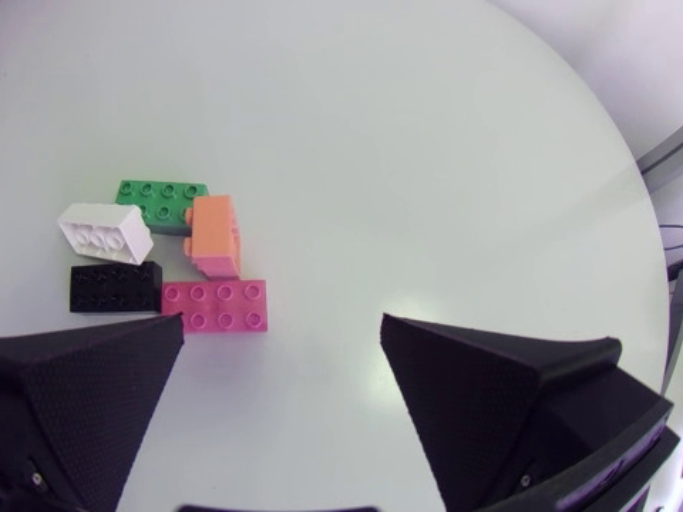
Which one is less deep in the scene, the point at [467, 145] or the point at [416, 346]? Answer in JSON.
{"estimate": "point at [416, 346]"}
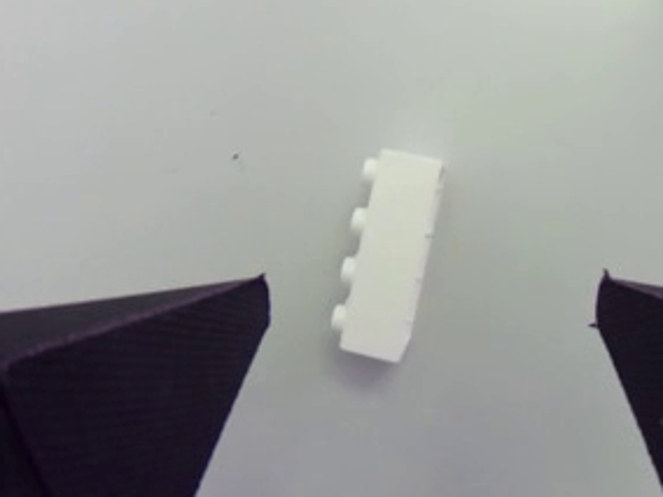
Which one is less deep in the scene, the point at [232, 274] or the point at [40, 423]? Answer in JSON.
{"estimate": "point at [40, 423]"}
